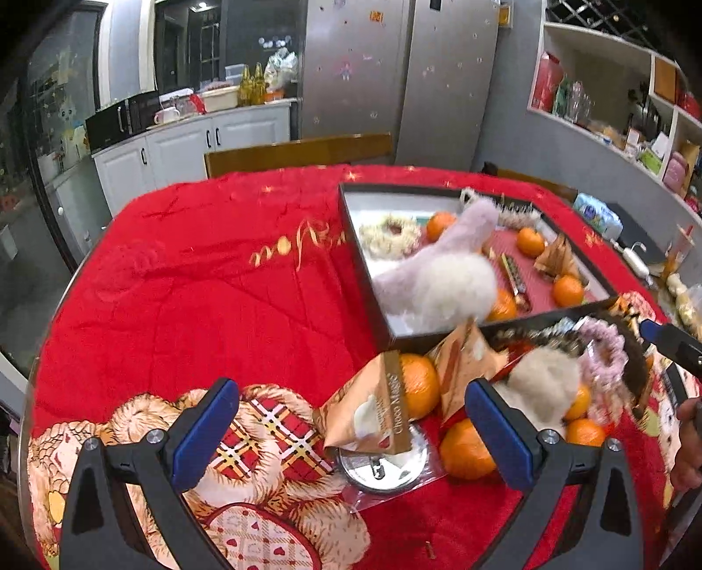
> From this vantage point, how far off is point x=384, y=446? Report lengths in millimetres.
125 millimetres.
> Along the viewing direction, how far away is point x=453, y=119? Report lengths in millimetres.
1011 millimetres.
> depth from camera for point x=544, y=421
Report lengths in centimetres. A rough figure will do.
11 centimetres.
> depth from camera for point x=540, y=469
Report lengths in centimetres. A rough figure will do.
5 centimetres.
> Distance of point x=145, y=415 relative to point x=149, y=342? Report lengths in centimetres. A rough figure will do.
6 centimetres.
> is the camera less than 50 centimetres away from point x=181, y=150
No.
